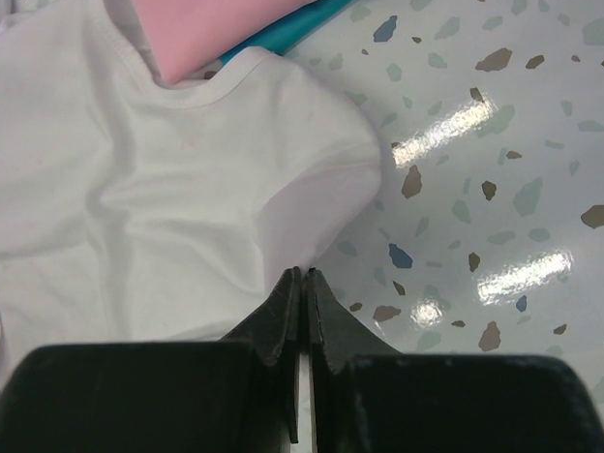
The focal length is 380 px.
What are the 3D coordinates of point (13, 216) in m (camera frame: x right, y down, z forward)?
(-0.303, -0.011, 0.399)

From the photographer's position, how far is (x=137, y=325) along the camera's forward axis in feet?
1.188

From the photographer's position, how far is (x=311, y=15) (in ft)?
0.851

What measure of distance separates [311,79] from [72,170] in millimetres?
253

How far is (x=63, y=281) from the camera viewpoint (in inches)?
15.27

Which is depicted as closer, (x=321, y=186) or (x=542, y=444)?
(x=542, y=444)

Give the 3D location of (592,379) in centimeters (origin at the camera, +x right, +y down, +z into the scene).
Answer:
(18.9, 10.0, 23.9)

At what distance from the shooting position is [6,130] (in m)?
0.386

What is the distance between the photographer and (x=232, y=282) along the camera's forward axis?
32.0cm

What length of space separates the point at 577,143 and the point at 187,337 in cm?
33.1

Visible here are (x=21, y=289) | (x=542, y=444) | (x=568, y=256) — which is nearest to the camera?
(x=542, y=444)

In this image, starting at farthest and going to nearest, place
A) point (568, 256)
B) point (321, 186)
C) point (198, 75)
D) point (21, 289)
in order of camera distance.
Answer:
point (21, 289) → point (198, 75) → point (568, 256) → point (321, 186)

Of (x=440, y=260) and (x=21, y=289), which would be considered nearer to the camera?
(x=440, y=260)

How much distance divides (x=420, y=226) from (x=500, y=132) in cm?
7.9

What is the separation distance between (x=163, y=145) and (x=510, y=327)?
30.0cm

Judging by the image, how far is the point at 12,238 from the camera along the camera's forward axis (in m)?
0.405

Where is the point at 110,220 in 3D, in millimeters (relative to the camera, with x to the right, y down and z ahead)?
(-178, -6, 355)

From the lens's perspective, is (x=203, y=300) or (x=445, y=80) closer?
(x=445, y=80)

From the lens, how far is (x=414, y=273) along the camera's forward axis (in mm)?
269

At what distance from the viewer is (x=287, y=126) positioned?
0.267 metres

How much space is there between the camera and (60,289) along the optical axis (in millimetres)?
390

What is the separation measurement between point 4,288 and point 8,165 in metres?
0.138

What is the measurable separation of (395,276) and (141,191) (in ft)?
0.750
